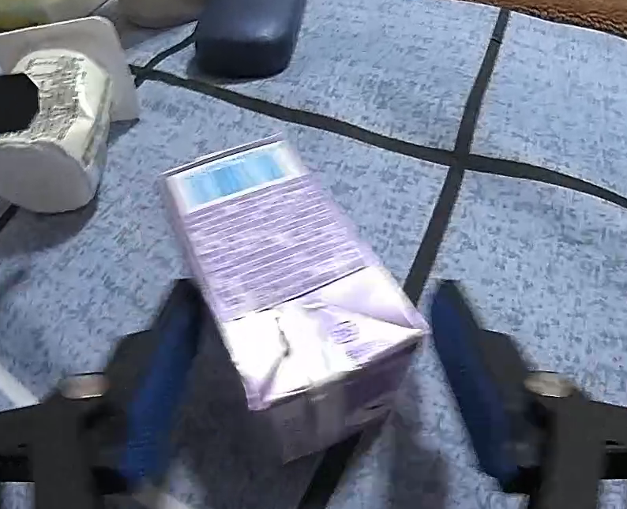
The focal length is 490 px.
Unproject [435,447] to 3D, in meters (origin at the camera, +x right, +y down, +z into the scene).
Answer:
(0.035, 0.058, 0.133)

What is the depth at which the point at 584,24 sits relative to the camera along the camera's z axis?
0.279 metres

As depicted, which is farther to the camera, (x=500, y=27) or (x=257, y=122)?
(x=500, y=27)

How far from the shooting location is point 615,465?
70 millimetres

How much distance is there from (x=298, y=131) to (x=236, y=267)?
11.4 centimetres

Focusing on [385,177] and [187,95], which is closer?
[385,177]

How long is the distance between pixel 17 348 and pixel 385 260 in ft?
0.461

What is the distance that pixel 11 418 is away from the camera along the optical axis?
72 millimetres

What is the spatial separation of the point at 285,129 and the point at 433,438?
14.3 cm

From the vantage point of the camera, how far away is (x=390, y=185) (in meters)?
0.190

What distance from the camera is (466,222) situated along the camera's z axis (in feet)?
0.582

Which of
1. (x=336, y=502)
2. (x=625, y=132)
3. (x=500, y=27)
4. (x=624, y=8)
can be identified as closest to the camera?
(x=336, y=502)

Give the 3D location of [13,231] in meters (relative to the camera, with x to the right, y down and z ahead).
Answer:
(-0.133, -0.005, 0.187)

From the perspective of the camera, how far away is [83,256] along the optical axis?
0.587ft

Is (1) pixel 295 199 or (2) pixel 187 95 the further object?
(2) pixel 187 95

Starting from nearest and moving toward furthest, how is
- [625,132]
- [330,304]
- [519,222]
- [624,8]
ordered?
[330,304] → [519,222] → [625,132] → [624,8]

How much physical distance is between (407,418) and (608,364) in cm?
7.1

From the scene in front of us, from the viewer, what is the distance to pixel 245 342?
101 millimetres

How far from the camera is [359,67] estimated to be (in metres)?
0.235

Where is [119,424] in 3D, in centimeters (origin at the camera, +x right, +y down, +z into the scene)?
(-3.3, 3.0, 7.6)

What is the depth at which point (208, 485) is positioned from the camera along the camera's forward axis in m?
0.131

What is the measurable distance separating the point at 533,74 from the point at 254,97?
14.6 cm

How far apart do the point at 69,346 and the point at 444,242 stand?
14.1cm
